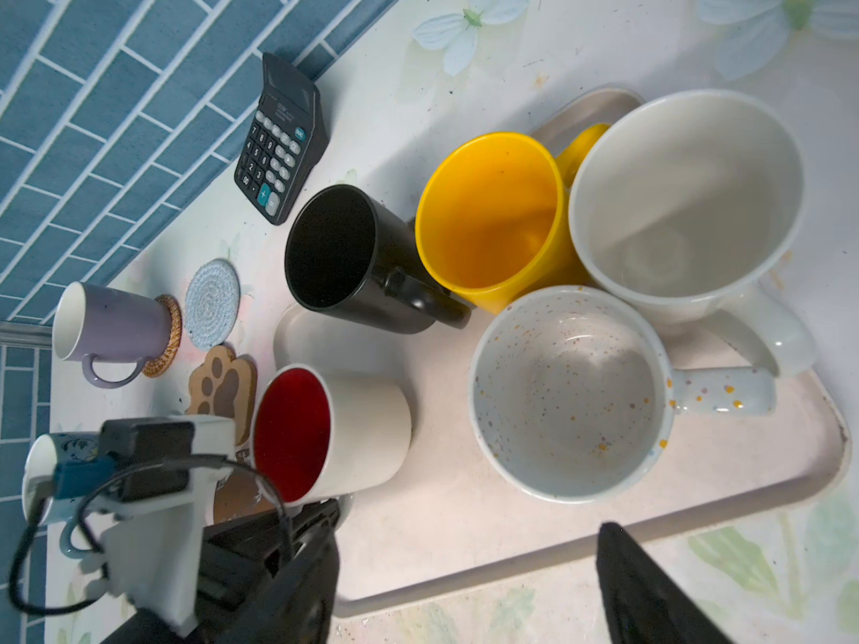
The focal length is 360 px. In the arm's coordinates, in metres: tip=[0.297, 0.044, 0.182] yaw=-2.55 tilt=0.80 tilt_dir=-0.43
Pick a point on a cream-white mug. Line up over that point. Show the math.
Cream-white mug: pixel (696, 135)
Going straight down, the gripper lands at: (580, 463)
Offset right in the image ~ 0.074 m
Offset up in the image ~ 0.144 m
Image right, in the arm's axes = (cos(yaw), sin(yaw)) = (cos(-2.55), sin(-2.55)) = (-0.830, -0.558)
Image up, in the arm's axes = (-sin(yaw), cos(yaw)) = (0.558, -0.830)
Move = offset right * image right + offset up * image up = 0.074 * (-0.830, -0.558) + 0.144 * (0.558, -0.830) = (0.019, -0.161) m
New position = tip + move = (0.297, 0.044) + (0.019, -0.161) = (0.316, -0.117) m
Distance to move = sqrt(0.019**2 + (-0.161)**2) = 0.162 m
Lined up already (within 0.02 m)? 0.162 >= 0.02, so no
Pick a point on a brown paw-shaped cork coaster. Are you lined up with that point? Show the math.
Brown paw-shaped cork coaster: pixel (224, 379)
Going straight down, the gripper lands at: (580, 463)
Offset right in the image ~ -0.396 m
Offset up in the image ~ 0.067 m
Image right, in the arm's axes = (cos(yaw), sin(yaw)) = (cos(-2.55), sin(-2.55)) = (-0.830, -0.558)
Image up, in the arm's axes = (-sin(yaw), cos(yaw)) = (0.558, -0.830)
Move = offset right * image right + offset up * image up = -0.396 * (-0.830, -0.558) + 0.067 * (0.558, -0.830) = (0.366, 0.165) m
New position = tip + move = (0.297, 0.044) + (0.366, 0.165) = (0.663, 0.209) m
Distance to move = sqrt(0.366**2 + 0.165**2) = 0.401 m
Lined up (within 0.02 m)? 0.401 >= 0.02, so no
